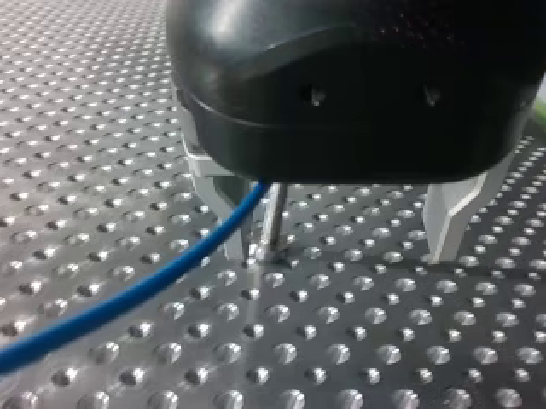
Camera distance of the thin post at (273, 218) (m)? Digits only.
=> 0.220
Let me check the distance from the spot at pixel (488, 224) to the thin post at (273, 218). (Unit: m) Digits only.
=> 0.136
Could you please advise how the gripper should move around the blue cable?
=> Gently, without snagging it
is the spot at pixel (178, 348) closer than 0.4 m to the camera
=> yep
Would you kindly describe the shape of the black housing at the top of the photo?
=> It is a bulky, box-like form with smoothly rounded corners.
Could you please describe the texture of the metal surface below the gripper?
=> It is covered in a regular pattern of small, shiny round bumps or dimples.
